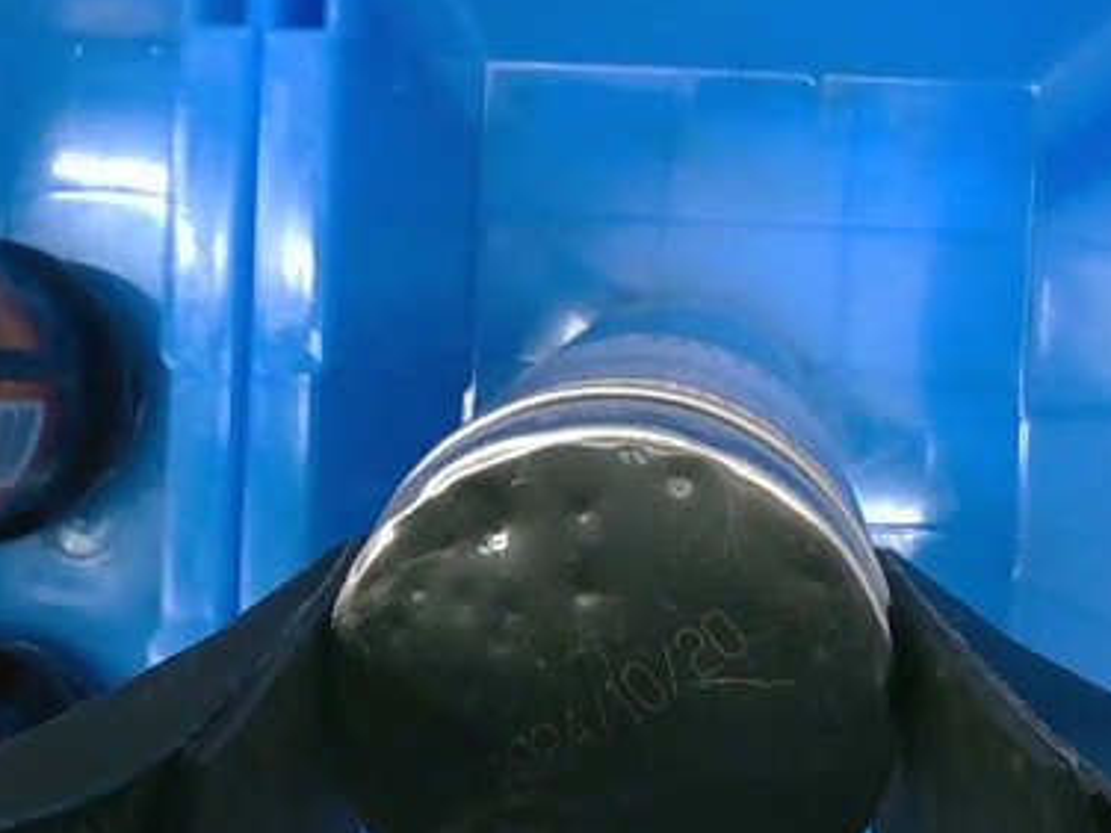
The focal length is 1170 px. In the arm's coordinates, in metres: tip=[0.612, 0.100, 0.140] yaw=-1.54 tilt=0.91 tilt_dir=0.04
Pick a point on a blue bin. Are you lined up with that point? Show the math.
Blue bin: pixel (955, 63)
Going straight down, the gripper lands at: (618, 574)
Offset right in the picture: about 0.070 m
Offset up in the picture: about 0.101 m
Picture right, in the arm's axes = (cos(yaw), sin(yaw)) = (cos(-1.54), sin(-1.54)) = (0.031, -1.000)
Picture up, in the arm's axes = (-sin(yaw), cos(yaw)) = (1.000, 0.031)
Move = offset right * picture right + offset up * picture up = 0.070 * (0.031, -1.000) + 0.101 * (1.000, 0.031) = (0.103, -0.067) m
Goal = tip + move = (0.612, 0.100) + (0.103, -0.067) = (0.715, 0.033) m
Length of the move = sqrt(0.103^2 + (-0.067)^2) = 0.123 m
Lined up (within 0.02 m)? 0.123 >= 0.02, so no
